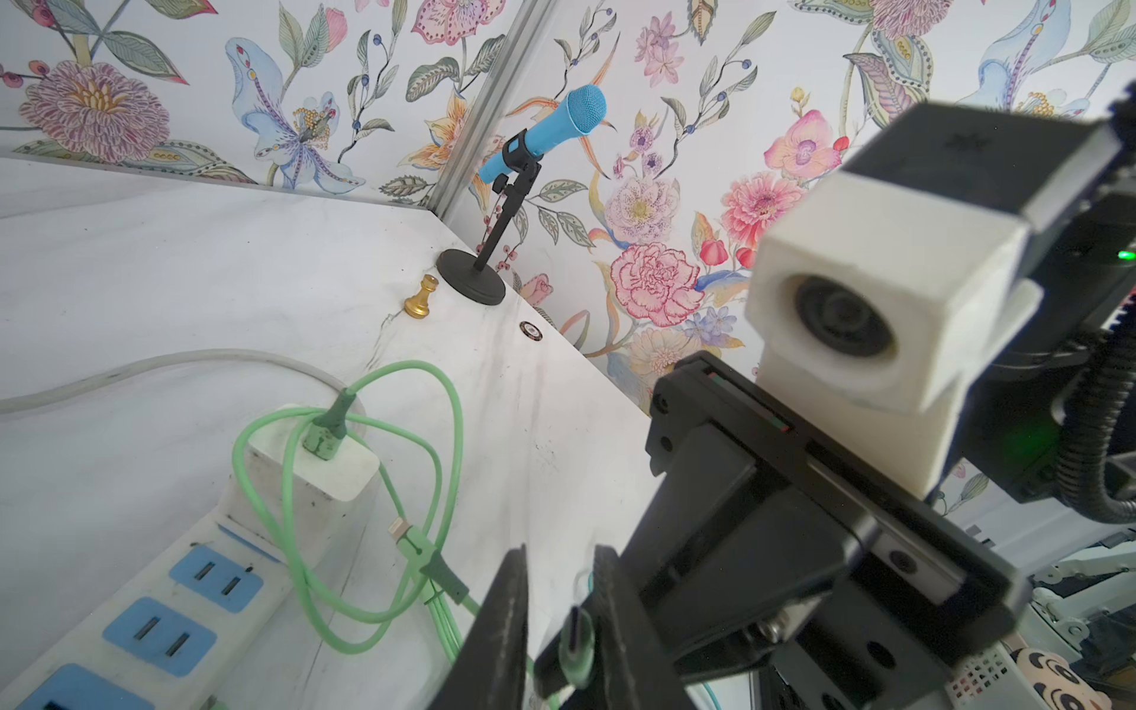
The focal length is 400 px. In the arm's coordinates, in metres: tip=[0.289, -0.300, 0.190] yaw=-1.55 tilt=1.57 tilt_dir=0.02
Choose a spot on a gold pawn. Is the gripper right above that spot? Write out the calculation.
Gold pawn: at (416, 306)
Where the gripper would land: (563, 571)
Error right in the image: about -0.094 m
Error up in the image: about 0.365 m
Image right, in the arm's axes = (cos(yaw), sin(yaw)) = (cos(-1.55), sin(-1.55)) = (0.021, -1.000)
Image up, in the arm's axes = (-sin(yaw), cos(yaw)) = (1.000, 0.021)
Move = error right * image right + error up * image up = -0.094 * (0.021, -1.000) + 0.365 * (1.000, 0.021) = (0.363, 0.102) m
New position = tip + move = (0.289, -0.300) + (0.363, 0.102) = (0.652, -0.198) m
Distance to move = sqrt(0.363^2 + 0.102^2) = 0.377 m
Lined up (within 0.02 m)? 0.377 >= 0.02, so no
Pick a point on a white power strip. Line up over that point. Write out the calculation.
White power strip: at (151, 652)
Where the gripper would land: (563, 571)
Error right in the image: about -0.086 m
Error up in the image: about 0.024 m, after correcting for the viewing angle (in raw pixels, the point is below the landing spot)
Image right, in the arm's axes = (cos(yaw), sin(yaw)) = (cos(-1.55), sin(-1.55)) = (0.021, -1.000)
Image up, in the arm's axes = (-sin(yaw), cos(yaw)) = (1.000, 0.021)
Move = error right * image right + error up * image up = -0.086 * (0.021, -1.000) + 0.024 * (1.000, 0.021) = (0.022, 0.087) m
New position = tip + move = (0.289, -0.300) + (0.022, 0.087) = (0.311, -0.213) m
Distance to move = sqrt(0.022^2 + 0.087^2) = 0.090 m
Lined up before moving (within 0.02 m)? 0.090 >= 0.02, so no
